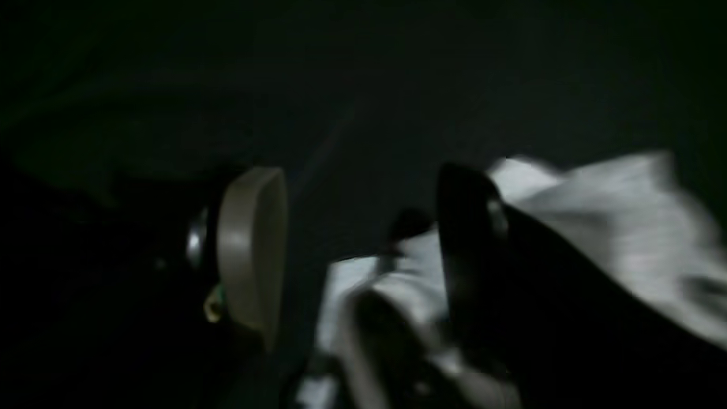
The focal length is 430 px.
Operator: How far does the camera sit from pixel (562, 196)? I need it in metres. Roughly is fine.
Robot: Roughly 0.24 metres
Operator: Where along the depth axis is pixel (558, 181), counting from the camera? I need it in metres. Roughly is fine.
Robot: Roughly 0.24 metres
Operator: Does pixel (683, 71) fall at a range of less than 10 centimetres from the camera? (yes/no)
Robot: No
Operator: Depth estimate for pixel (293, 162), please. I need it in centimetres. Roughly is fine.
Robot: Roughly 28 centimetres
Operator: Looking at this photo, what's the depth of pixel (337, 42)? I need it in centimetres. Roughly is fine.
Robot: Roughly 30 centimetres
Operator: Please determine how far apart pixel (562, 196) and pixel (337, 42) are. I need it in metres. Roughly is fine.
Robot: Roughly 0.18 metres
